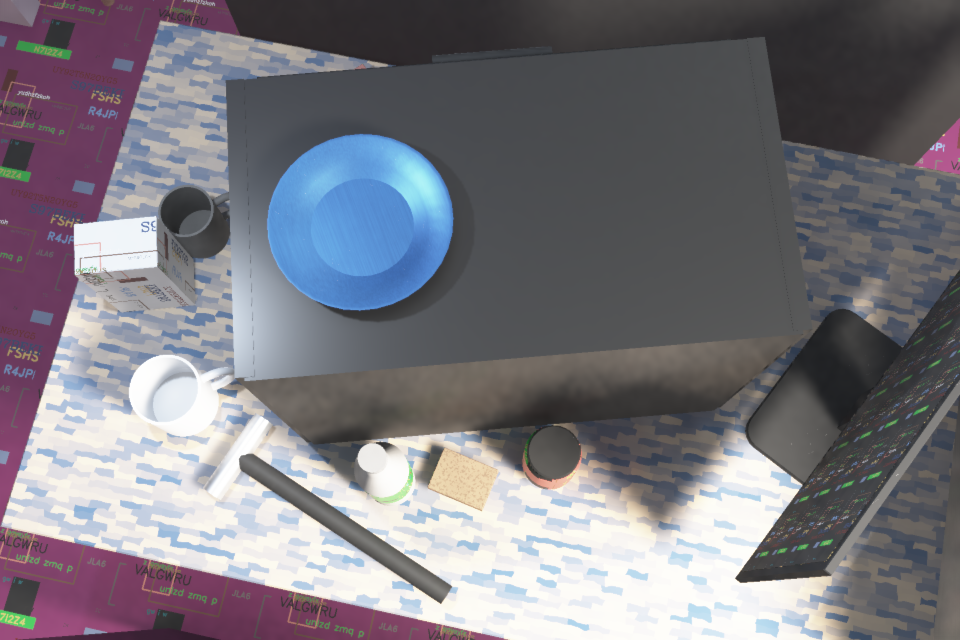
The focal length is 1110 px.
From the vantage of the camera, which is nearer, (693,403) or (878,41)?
(693,403)

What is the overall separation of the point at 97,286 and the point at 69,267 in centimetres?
118.8

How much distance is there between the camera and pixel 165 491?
1370 mm

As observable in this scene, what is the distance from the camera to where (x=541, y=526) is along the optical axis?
1356mm

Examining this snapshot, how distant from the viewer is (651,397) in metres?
1.26

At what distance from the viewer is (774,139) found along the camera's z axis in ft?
3.42

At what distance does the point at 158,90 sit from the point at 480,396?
0.68 meters

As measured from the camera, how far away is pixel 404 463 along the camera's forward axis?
1.23 m

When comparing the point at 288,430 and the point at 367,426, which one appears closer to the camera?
the point at 367,426

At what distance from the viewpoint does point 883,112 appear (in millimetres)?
1698

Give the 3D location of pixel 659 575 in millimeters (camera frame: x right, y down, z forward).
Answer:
(217, 309, 1340)

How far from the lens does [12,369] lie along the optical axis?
2.36m

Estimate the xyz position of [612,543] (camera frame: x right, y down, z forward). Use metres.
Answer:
(0.161, 0.272, 1.350)

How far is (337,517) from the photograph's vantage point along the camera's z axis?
1336mm

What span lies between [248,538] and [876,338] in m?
0.82

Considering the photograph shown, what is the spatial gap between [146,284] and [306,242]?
394 millimetres

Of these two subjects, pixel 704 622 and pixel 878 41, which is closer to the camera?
pixel 704 622
